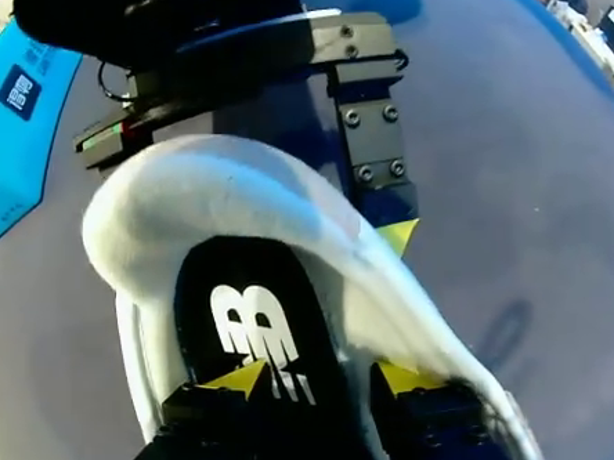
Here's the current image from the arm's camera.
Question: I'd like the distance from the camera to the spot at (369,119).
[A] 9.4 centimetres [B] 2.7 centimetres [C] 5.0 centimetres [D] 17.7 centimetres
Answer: A

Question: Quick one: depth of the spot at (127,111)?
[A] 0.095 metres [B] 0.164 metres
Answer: A

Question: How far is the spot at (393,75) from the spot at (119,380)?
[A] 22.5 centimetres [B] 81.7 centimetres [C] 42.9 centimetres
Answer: A

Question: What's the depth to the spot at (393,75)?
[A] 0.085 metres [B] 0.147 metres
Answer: A

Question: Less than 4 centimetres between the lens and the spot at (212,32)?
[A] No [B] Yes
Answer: A

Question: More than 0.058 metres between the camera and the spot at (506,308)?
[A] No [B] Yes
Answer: B

